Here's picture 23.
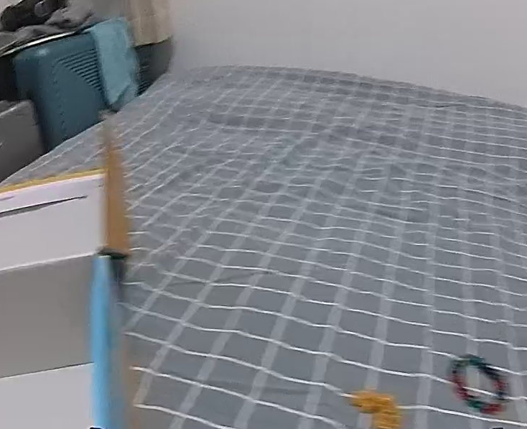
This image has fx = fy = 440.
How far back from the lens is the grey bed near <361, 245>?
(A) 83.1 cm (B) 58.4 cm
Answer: B
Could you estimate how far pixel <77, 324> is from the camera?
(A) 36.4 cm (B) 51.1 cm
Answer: A
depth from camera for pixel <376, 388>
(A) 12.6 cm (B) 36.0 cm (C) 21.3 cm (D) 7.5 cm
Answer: B
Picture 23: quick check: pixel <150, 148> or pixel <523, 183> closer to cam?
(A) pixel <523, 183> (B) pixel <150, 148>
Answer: A
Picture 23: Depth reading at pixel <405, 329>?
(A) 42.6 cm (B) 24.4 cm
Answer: A
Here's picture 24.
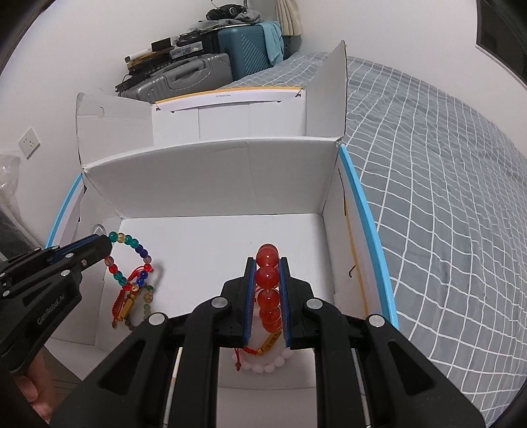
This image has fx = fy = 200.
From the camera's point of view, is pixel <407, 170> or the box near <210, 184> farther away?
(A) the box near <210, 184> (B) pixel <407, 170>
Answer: B
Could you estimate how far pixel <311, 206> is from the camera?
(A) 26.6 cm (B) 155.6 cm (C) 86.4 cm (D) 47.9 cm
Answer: A
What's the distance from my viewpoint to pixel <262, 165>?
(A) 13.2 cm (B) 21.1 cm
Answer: B
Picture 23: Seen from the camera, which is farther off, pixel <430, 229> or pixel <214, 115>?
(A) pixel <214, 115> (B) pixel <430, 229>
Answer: A
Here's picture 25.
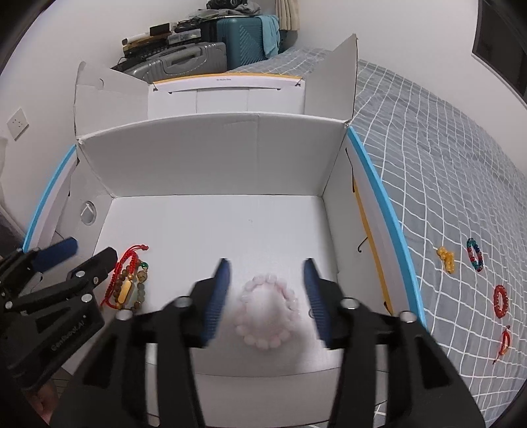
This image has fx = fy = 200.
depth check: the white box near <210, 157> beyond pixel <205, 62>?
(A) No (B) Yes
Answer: A
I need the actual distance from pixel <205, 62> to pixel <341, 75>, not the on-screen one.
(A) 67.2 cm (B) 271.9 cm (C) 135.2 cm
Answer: A
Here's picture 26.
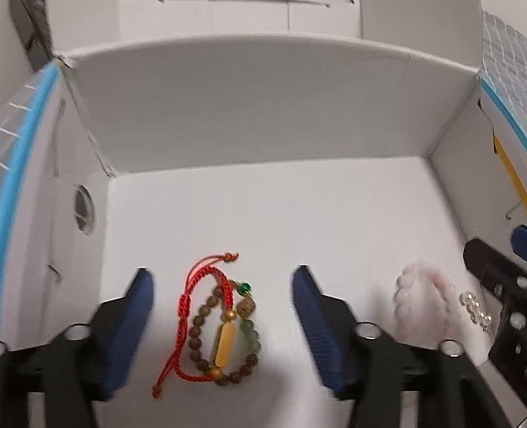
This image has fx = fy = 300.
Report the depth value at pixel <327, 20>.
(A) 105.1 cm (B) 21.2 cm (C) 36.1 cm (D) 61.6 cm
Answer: C
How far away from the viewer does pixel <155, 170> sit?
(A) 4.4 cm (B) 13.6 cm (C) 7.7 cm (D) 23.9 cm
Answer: D
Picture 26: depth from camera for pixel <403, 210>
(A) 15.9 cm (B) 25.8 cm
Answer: B
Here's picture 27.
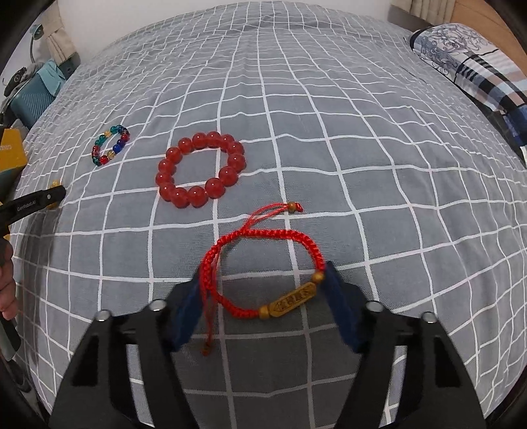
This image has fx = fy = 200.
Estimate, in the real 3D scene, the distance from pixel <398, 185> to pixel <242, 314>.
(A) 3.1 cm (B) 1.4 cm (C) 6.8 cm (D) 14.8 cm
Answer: D
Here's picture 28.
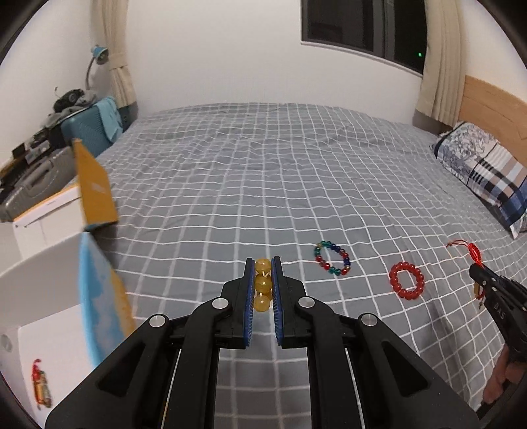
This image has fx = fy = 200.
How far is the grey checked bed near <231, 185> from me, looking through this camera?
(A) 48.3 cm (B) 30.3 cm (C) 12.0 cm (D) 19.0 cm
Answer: A
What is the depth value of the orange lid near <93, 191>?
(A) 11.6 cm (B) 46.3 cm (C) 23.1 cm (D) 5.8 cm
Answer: C
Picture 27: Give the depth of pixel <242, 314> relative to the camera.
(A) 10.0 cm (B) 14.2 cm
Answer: A
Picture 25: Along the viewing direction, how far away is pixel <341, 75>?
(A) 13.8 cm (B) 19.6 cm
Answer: B
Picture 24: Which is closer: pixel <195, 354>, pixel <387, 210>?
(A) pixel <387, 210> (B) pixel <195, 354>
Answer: B
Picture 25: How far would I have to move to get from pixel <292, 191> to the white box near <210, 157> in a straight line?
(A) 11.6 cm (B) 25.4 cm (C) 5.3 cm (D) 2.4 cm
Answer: A
